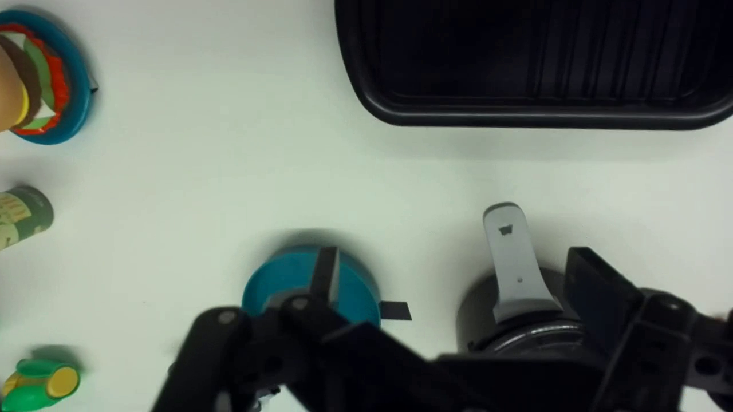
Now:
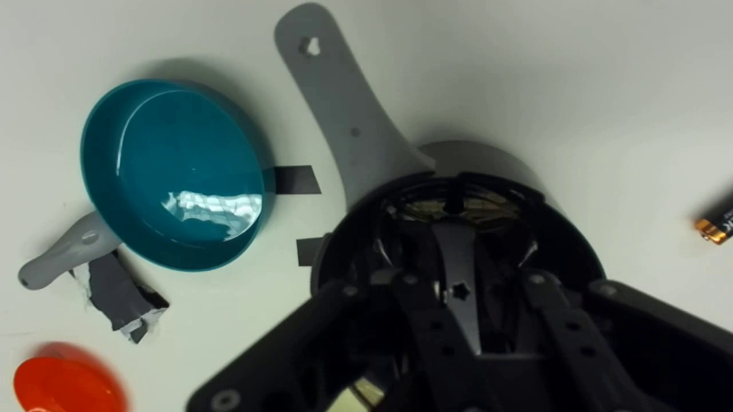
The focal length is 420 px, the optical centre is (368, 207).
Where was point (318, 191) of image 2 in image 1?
[410, 318]
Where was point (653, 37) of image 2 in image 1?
[642, 240]
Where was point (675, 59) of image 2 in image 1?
[655, 254]
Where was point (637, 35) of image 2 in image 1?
[632, 238]
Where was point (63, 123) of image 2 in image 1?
[216, 265]
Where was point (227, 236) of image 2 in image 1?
hidden
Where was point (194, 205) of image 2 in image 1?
hidden
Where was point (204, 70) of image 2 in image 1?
[335, 238]
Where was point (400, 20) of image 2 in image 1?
[479, 219]
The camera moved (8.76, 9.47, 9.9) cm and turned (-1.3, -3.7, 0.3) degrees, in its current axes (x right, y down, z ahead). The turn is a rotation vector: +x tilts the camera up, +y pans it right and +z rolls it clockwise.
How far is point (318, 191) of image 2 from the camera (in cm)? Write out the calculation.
In image 1: (410, 318)
Lens distortion: small
Without the rotation = (410, 318) rotated by (1.3, 3.7, -0.3) degrees = (438, 308)
Shift in x = 438 − 318 = 120 px
Pixels from centre = 438 − 368 = 70 px
Depth = (focal length × move right − pixels from centre × move ahead) / shift = (420 × 8.76 − 70 × 9.9) / 120 = (3679.2 − 693) / 120 = 2986.2 / 120 = 24.9 cm
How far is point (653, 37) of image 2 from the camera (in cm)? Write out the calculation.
In image 1: (642, 240)
Lens distortion: small
Without the rotation = (642, 240) rotated by (1.3, 3.7, -0.3) degrees = (682, 230)
Shift in y = 230 − 37 = 193 px
Pixels from centre = 230 − 207 = 23 px
Depth = (focal length × move down − pixels from centre × move ahead) / shift = (420 × 9.47 − 23 × 9.9) / 193 = (3977.4 − 227.7) / 193 = 3749.7 / 193 = 19.4 cm
